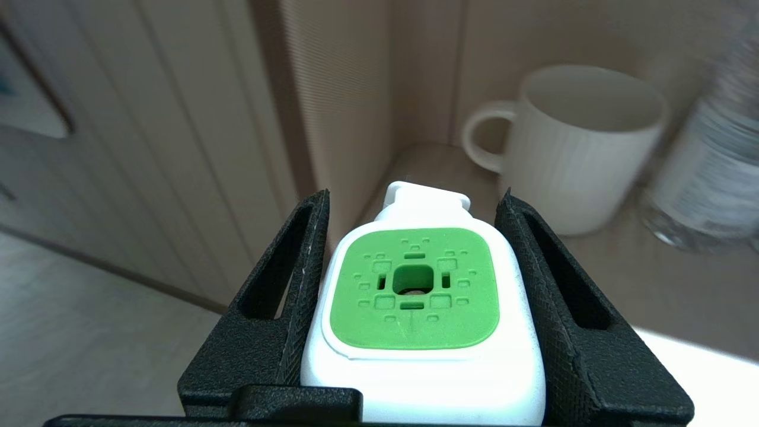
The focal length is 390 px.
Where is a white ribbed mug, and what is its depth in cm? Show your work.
Location: (589, 116)
Opposite edges: (518, 100), (634, 180)
Span in the image = √((634 − 518)² + (180 − 100)²) = 141 px
Real span ≈ 9.7 cm
Depth = focal length × real span ÷ span in the image = 390 × 9.7 ÷ 141 = 26.8 cm
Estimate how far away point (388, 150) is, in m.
0.35
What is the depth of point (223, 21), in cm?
42.9
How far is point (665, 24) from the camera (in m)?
0.25
